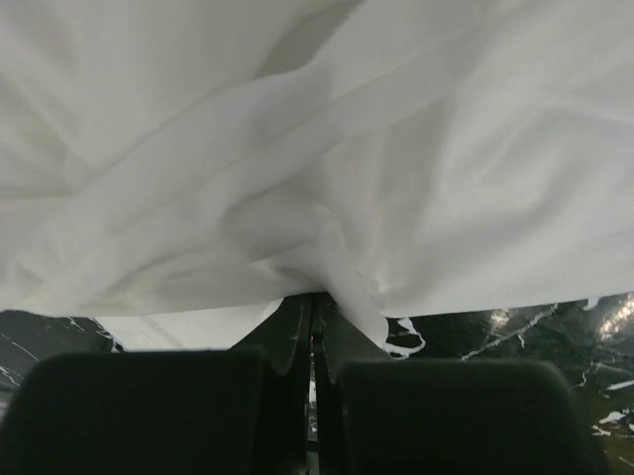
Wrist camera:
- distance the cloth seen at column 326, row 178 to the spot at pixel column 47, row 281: 118 mm
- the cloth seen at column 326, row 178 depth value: 114 mm
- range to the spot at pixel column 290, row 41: 92 mm
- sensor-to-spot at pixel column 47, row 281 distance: 148 mm
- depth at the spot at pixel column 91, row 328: 201 mm
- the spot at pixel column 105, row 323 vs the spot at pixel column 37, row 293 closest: the spot at pixel column 37, row 293
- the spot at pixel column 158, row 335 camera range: 188 mm
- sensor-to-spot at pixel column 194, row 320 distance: 175 mm
